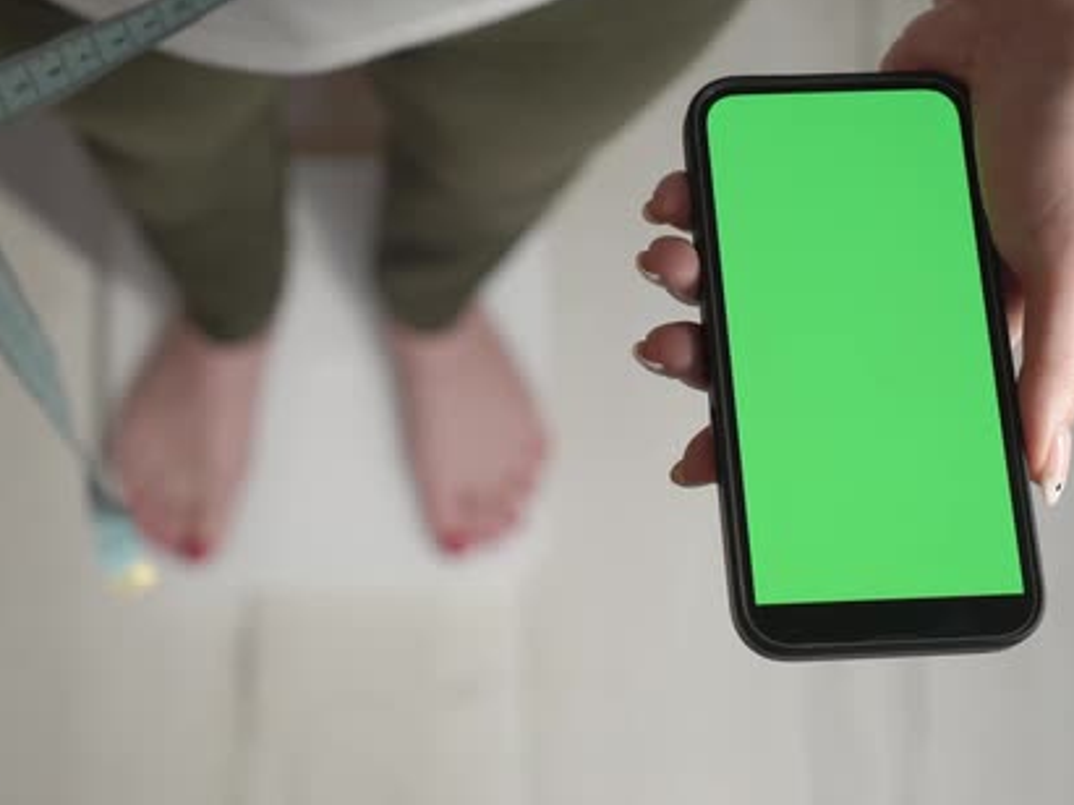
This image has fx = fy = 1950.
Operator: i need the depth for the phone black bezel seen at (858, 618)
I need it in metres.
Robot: 0.484 metres
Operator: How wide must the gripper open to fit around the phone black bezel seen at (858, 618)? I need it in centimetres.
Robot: 7.4 centimetres
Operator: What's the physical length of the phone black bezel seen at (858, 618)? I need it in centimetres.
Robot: 14.5 centimetres
